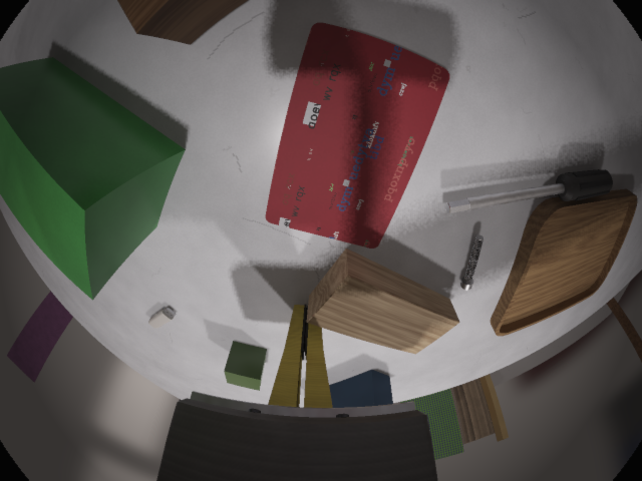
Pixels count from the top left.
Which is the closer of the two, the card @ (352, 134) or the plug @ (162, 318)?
card
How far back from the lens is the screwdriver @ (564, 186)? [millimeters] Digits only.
73
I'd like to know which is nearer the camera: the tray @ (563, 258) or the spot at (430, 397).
tray @ (563, 258)
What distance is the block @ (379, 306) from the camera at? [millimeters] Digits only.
105
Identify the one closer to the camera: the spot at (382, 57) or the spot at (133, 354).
spot at (382, 57)
